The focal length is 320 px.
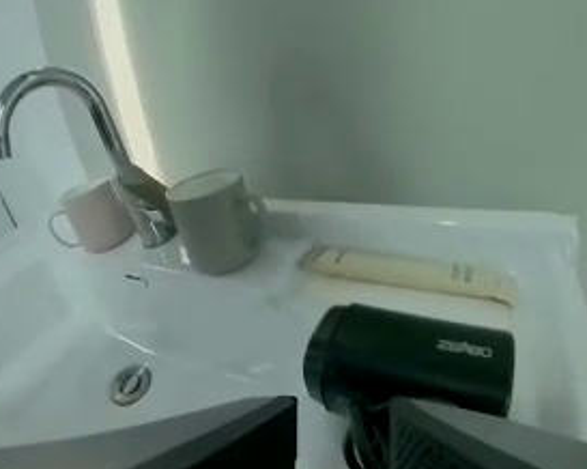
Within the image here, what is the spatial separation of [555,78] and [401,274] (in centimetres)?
29.4

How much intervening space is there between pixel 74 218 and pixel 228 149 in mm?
275

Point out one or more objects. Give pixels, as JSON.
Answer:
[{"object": "hair dryer", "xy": [411, 360]}]

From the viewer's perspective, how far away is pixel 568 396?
155 millimetres

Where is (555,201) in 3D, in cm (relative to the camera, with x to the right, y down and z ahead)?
(34.1, -4.7, 34.2)

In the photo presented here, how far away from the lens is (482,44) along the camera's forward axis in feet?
1.00

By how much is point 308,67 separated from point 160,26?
30.8 centimetres

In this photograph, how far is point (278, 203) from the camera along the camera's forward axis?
391 mm

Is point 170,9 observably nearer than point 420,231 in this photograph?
No

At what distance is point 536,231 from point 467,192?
16.5 cm

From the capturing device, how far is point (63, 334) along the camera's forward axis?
21.90 inches

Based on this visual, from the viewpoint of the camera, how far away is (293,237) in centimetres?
37.3

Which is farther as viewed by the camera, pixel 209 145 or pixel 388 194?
pixel 209 145

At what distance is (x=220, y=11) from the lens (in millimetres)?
451

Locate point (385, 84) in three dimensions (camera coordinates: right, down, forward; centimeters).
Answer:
(11.6, -19.7, 39.1)

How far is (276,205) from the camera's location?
386 mm

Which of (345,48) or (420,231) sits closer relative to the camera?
(420,231)

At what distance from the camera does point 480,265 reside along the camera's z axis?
27.5 centimetres
